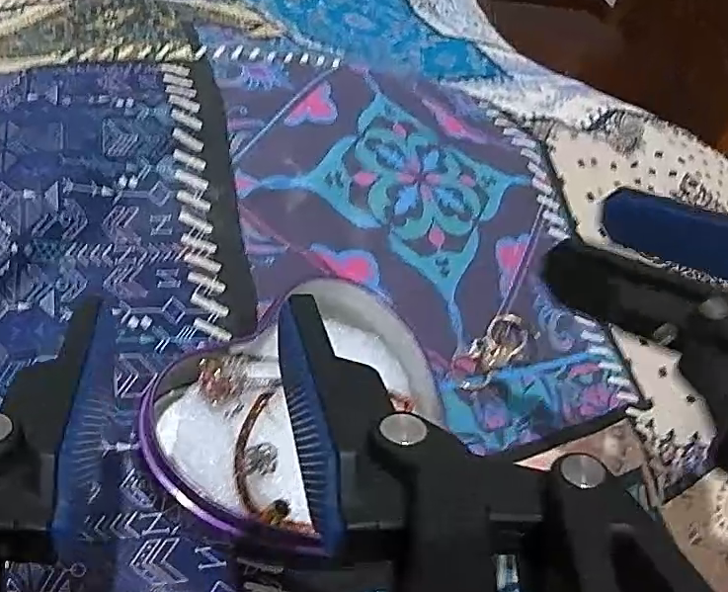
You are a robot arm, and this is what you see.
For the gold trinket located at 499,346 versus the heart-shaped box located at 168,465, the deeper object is the gold trinket.
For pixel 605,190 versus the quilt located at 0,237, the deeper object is pixel 605,190.
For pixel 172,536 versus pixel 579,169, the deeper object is pixel 579,169.
